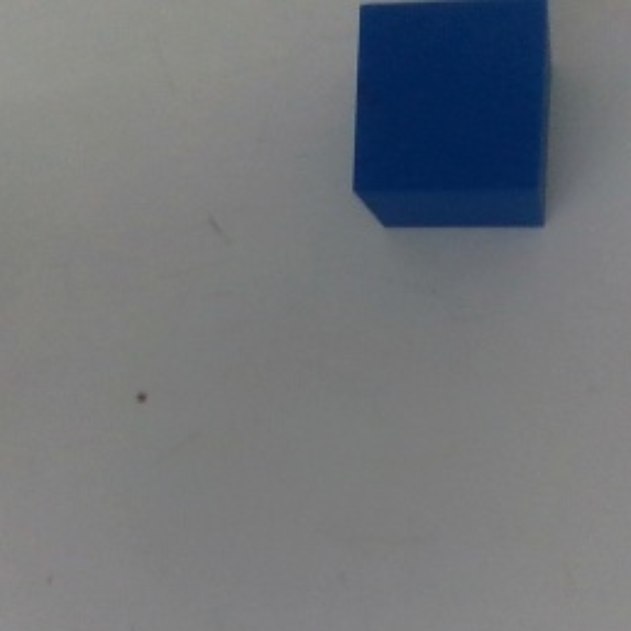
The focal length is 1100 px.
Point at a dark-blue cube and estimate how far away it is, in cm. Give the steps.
Location: (453, 57)
Endpoints: (358, 113), (546, 113)
Size in pixels = 546 - 358 = 188 px
Actual size ≈ 4.9 cm
Distance from the camera = focal length * actual size / size in pixels = 1100 * 4.9 / 188 = 28.7 cm
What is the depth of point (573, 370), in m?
0.331
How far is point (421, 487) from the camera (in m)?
0.342
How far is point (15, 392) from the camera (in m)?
0.374
